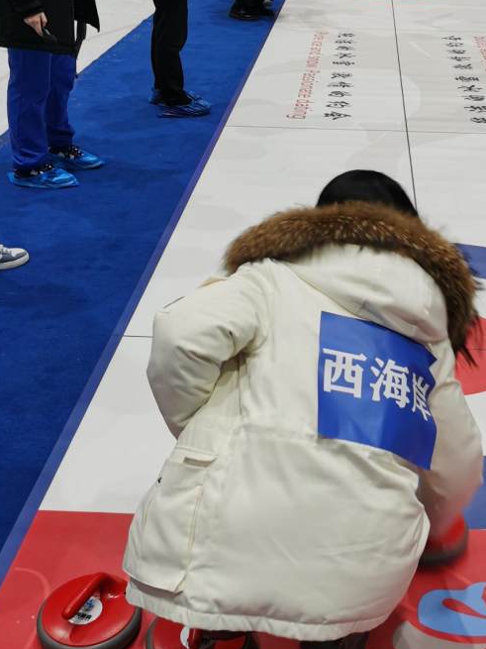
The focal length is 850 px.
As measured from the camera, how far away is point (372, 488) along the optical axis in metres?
1.32

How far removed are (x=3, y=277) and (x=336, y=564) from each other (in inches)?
80.6

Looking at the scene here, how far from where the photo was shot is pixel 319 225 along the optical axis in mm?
1363

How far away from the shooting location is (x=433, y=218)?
3.30 m

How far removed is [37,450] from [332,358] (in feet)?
3.85

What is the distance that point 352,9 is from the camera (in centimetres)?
686

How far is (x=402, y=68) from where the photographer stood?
17.4 ft

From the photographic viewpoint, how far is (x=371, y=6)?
274 inches

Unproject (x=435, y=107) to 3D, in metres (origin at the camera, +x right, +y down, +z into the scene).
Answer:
(1.07, -1.21, 4.60)

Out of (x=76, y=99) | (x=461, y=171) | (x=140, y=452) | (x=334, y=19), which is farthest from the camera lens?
(x=334, y=19)

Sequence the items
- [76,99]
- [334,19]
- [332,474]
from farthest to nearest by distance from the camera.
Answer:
[334,19], [76,99], [332,474]

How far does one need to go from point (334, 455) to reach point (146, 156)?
297cm

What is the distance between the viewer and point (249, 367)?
135 cm

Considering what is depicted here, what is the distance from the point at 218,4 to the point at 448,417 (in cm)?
632

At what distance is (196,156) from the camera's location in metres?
4.02

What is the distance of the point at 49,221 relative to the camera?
135 inches

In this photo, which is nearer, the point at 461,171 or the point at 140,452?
the point at 140,452

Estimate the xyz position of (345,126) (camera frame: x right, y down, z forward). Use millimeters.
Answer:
(531, -1025, 4319)

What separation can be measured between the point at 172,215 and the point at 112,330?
86 cm

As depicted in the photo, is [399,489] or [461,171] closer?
[399,489]

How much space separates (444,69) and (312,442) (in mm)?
4565

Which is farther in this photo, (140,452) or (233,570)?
(140,452)

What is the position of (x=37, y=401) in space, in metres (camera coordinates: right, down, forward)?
(-0.56, 0.20, 2.42)
